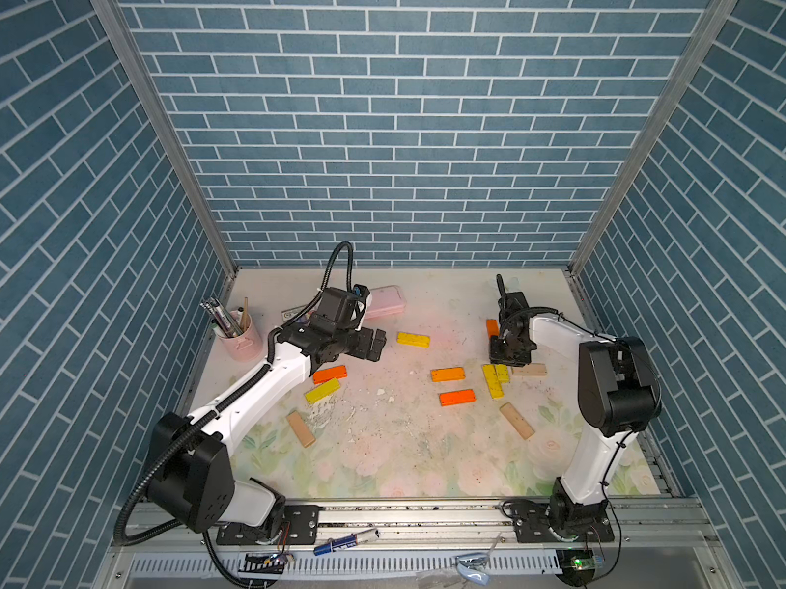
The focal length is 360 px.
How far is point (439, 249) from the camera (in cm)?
121.3
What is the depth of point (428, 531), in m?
0.75
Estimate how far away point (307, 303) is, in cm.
65.7
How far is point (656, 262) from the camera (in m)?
0.90
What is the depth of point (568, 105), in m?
0.87
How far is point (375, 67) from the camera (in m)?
0.80
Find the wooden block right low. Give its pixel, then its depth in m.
(523, 428), 0.884 m
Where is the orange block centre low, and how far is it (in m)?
(460, 396), 0.935 m
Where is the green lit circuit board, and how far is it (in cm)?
(577, 566), 71.2 cm
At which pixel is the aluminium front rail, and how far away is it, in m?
(409, 536), 0.742 m
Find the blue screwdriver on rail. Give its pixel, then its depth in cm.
(341, 543), 71.5 cm
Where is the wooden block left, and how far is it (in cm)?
(303, 434), 87.7 cm
